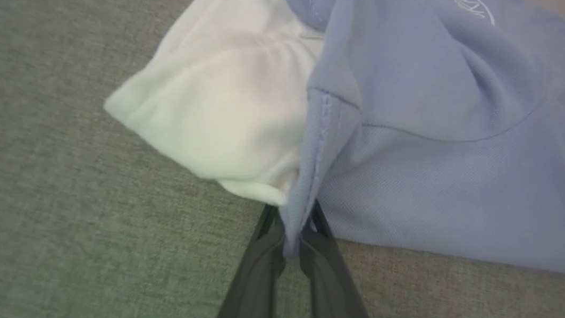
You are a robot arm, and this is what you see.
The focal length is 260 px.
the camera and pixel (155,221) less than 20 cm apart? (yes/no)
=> yes
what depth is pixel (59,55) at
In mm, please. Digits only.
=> 106
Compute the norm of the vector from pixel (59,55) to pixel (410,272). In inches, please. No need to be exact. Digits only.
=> 7
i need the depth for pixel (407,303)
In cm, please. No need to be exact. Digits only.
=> 10
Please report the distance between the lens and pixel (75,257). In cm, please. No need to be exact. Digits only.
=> 9
